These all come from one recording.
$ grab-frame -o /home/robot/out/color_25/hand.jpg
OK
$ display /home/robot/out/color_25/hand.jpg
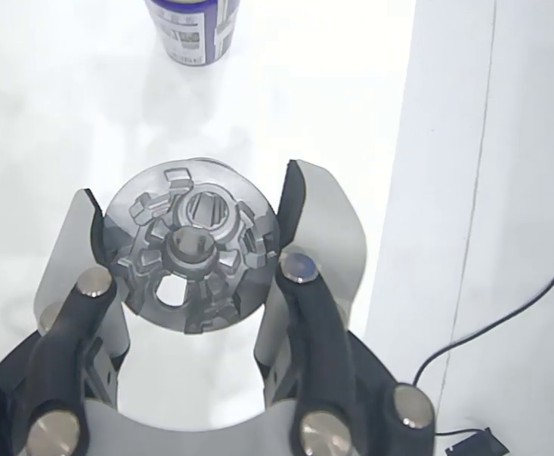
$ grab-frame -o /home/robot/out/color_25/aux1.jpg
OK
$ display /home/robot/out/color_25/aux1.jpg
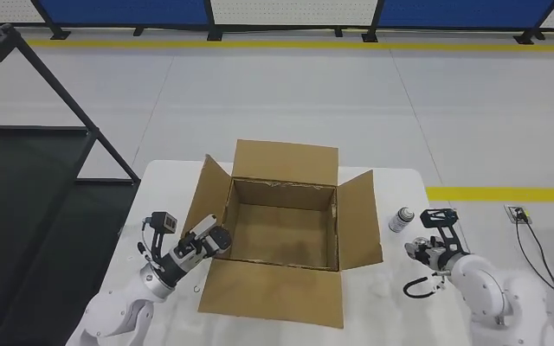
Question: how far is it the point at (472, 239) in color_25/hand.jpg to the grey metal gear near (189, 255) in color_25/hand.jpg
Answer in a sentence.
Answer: A string stretched from the point at (472, 239) in color_25/hand.jpg to the grey metal gear near (189, 255) in color_25/hand.jpg would measure 37.6 inches.

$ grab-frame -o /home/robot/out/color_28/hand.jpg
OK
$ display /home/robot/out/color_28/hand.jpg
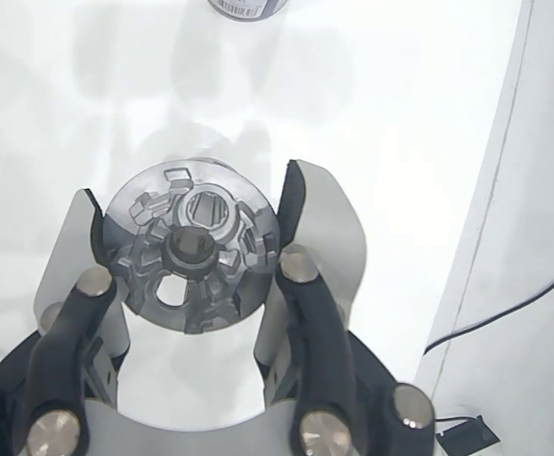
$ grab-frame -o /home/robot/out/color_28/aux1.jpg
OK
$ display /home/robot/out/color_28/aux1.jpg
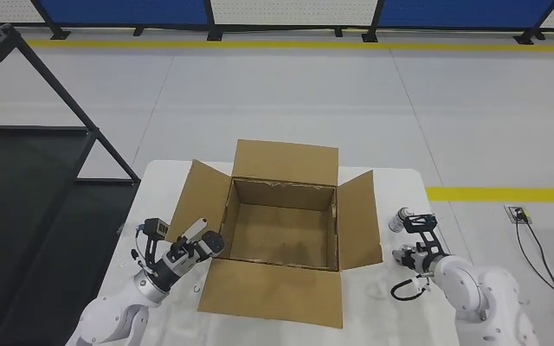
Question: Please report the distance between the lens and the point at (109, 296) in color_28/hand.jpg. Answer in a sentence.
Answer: The camera sees the point at (109, 296) in color_28/hand.jpg at a depth of 3.2 inches.

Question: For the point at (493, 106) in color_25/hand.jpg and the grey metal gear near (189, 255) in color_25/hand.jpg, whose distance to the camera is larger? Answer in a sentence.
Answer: Comparing the grey metal gear near (189, 255) in color_25/hand.jpg and the point at (493, 106) in color_25/hand.jpg, the more distant object is the point at (493, 106) in color_25/hand.jpg.

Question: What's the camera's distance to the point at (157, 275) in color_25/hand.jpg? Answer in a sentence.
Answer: Relative to the camera, the point at (157, 275) in color_25/hand.jpg sits at a depth of 4.1 inches.

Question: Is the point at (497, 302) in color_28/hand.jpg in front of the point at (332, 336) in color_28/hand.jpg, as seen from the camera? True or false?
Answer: false

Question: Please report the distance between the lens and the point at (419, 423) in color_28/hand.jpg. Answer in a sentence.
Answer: The point at (419, 423) in color_28/hand.jpg appears at a camera distance of 3.1 inches.

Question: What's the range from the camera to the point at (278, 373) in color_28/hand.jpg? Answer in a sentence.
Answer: The distance from the camera to the point at (278, 373) in color_28/hand.jpg is 3.6 inches.

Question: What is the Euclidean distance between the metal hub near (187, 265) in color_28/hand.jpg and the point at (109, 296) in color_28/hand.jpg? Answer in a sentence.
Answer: The Euclidean distance from the metal hub near (187, 265) in color_28/hand.jpg to the point at (109, 296) in color_28/hand.jpg measures 0.9 inches.

